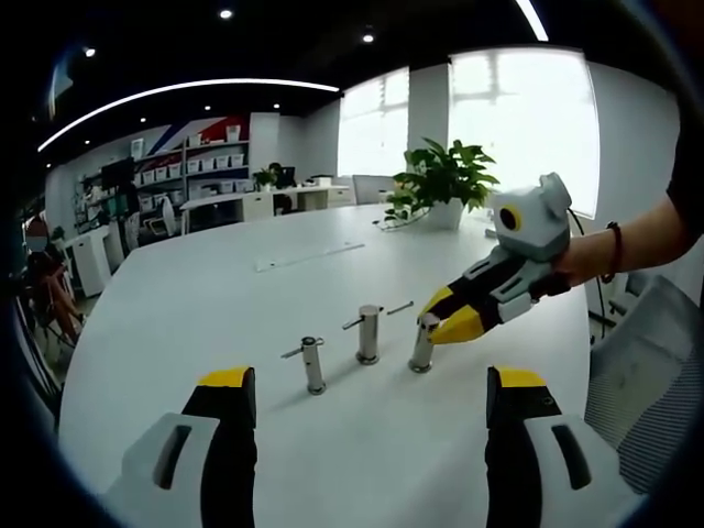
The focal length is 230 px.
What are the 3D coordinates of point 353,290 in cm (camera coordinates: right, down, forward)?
(-2.1, 3.9, 39.0)

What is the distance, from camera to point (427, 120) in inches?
100.01

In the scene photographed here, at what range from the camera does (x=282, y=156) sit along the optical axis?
5.031 m

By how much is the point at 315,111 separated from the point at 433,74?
3448mm

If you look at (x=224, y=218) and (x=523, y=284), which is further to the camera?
(x=224, y=218)

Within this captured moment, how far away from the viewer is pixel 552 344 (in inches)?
9.44

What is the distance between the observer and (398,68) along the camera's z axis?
265.2 cm

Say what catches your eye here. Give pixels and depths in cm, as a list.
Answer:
- potted plant (444, 183): 78.3 cm
- loose cotter pin (398, 308): 33.7 cm

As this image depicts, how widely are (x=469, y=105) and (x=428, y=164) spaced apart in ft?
7.220

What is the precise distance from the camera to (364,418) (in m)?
0.171

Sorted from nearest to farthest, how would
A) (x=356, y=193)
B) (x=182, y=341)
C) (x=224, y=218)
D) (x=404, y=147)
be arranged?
1. (x=182, y=341)
2. (x=356, y=193)
3. (x=404, y=147)
4. (x=224, y=218)

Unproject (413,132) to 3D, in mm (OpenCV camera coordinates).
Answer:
(646, -1854, 2776)

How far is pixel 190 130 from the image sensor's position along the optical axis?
11.261ft

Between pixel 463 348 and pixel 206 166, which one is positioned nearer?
pixel 463 348

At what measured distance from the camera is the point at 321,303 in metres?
0.350

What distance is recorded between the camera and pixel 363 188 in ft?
5.774

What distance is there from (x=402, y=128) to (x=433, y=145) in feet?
9.046
